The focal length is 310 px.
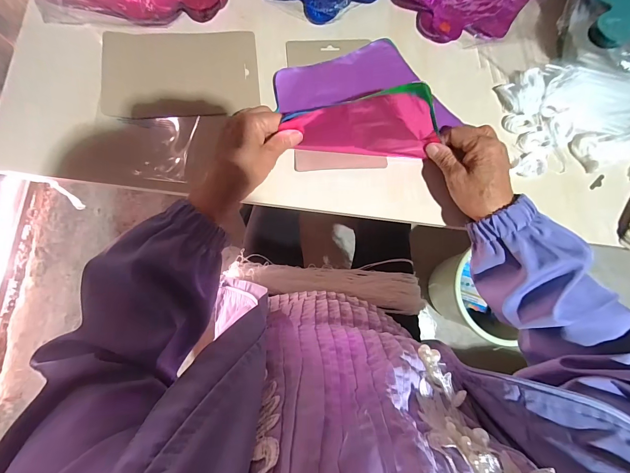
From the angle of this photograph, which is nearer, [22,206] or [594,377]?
[594,377]

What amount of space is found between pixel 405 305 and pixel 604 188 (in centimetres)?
34.6

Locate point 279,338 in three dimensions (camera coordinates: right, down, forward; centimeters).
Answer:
(-3.3, 9.7, 29.1)

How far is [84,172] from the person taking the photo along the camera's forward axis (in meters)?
0.373

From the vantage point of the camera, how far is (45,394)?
23.4 cm

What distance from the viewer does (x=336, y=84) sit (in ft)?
1.323

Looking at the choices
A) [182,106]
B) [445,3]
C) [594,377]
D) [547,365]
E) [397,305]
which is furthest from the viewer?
[397,305]

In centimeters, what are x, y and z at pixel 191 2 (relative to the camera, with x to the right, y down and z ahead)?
(-15.2, -28.7, 37.5)

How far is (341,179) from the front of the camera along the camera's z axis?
15.42 inches

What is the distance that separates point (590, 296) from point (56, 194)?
1545 millimetres

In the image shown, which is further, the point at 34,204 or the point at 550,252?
the point at 34,204

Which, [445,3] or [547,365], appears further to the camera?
[445,3]

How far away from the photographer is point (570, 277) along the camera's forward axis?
29.5 centimetres

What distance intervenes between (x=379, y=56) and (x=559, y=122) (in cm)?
25.1

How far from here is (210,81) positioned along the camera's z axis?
386 millimetres

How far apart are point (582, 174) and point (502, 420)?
1.117 ft

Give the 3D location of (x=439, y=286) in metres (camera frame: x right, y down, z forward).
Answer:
(0.455, 0.180, 1.112)

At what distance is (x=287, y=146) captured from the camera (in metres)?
0.347

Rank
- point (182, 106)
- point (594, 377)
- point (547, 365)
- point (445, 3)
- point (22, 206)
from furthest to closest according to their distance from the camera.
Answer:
point (22, 206)
point (445, 3)
point (182, 106)
point (547, 365)
point (594, 377)

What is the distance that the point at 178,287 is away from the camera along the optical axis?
0.960 feet

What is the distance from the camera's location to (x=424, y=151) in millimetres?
374

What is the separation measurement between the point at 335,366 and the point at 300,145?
244 millimetres

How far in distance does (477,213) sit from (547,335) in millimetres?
155
